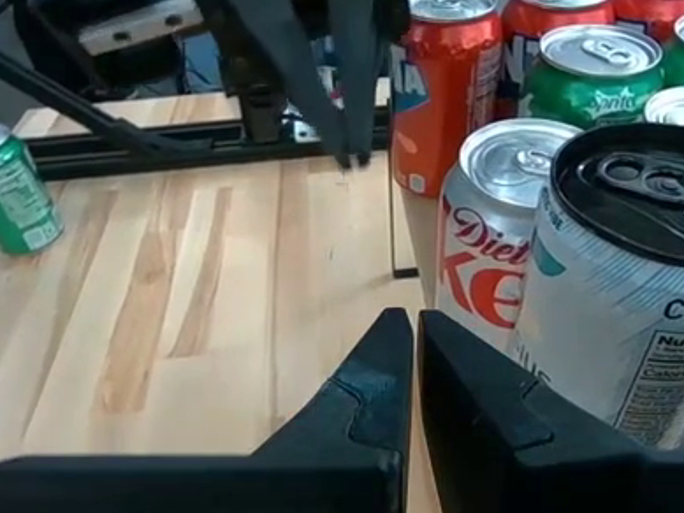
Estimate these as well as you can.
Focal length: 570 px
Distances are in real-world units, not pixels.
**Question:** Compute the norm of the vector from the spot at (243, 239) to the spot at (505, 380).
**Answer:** 529 millimetres

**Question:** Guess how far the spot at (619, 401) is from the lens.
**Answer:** 139 millimetres

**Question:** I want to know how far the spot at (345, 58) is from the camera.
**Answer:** 185 millimetres

